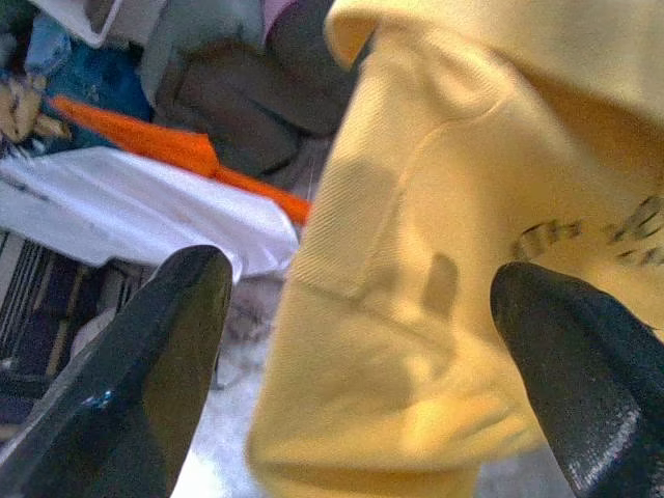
<question>For the log: distance between the point at [462, 221] and the point at [534, 123]? I need it in cm.</question>
<answer>4.1 cm.</answer>
<question>Camera-to-point at [534, 123] range? I need it in cm.</question>
<answer>12.8 cm.</answer>
<question>If I'm looking through this camera, how far away is the point at [409, 275]? I need it in cm.</question>
<answer>15.0 cm.</answer>
